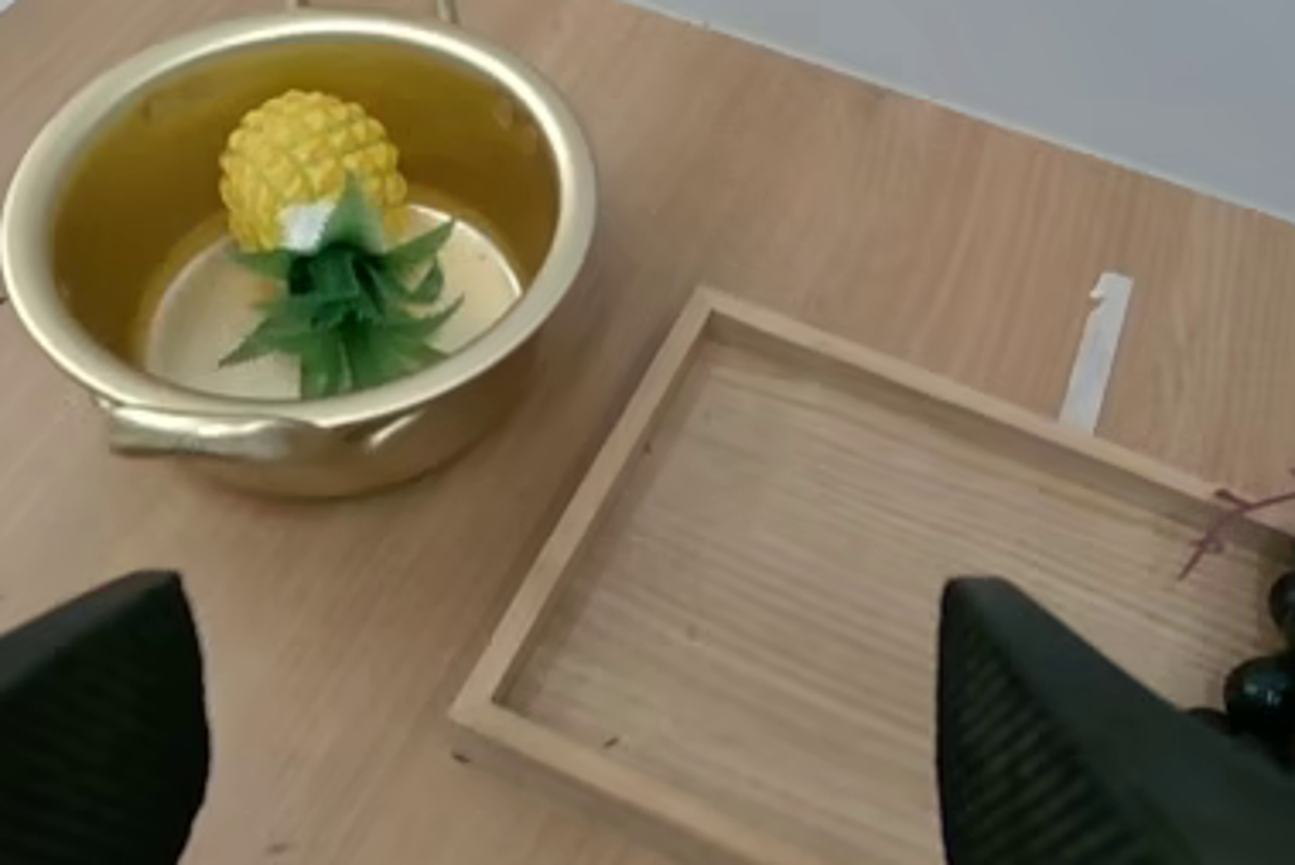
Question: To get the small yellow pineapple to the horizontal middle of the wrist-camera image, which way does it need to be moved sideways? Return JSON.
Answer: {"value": "right"}

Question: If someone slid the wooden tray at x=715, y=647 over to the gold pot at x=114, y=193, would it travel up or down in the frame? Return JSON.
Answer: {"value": "up"}

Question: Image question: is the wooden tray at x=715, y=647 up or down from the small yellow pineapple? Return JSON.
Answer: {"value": "down"}

